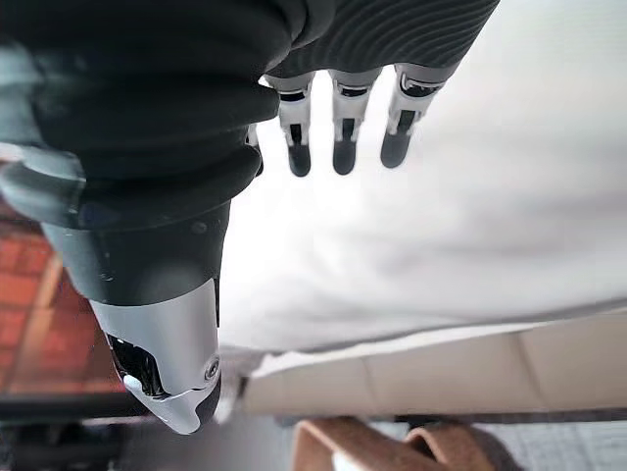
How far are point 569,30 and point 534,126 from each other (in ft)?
0.18

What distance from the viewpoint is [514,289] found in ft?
0.89

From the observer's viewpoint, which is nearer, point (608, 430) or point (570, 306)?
point (570, 306)

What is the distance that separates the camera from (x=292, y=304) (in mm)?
408

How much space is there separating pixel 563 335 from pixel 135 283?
372 mm

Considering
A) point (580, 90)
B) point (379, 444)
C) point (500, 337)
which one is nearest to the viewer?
point (580, 90)

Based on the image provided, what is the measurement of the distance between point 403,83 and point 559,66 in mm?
145

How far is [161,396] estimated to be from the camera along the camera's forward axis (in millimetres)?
82

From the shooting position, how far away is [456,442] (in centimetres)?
51.2

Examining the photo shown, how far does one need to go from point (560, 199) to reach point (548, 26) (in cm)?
10.6

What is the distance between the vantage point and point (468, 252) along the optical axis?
260mm

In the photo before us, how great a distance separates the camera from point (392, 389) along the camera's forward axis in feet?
1.46

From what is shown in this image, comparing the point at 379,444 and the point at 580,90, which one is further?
the point at 379,444

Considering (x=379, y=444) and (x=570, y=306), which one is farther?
(x=379, y=444)

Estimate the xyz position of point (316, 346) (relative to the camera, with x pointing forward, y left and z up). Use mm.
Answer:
(521, -28, -163)

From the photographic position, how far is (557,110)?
18.9 centimetres

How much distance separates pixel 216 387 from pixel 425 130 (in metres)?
0.24

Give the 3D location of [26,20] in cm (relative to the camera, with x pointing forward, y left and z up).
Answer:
(3.7, 3.3, 2.8)

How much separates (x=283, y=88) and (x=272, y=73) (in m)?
0.01

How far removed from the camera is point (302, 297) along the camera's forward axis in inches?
15.31

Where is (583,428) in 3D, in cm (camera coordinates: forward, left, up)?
(43.7, -39.8, -25.2)

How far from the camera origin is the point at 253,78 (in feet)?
0.20

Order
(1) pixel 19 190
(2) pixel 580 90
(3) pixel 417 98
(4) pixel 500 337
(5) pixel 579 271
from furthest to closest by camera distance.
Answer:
1. (4) pixel 500 337
2. (5) pixel 579 271
3. (2) pixel 580 90
4. (3) pixel 417 98
5. (1) pixel 19 190
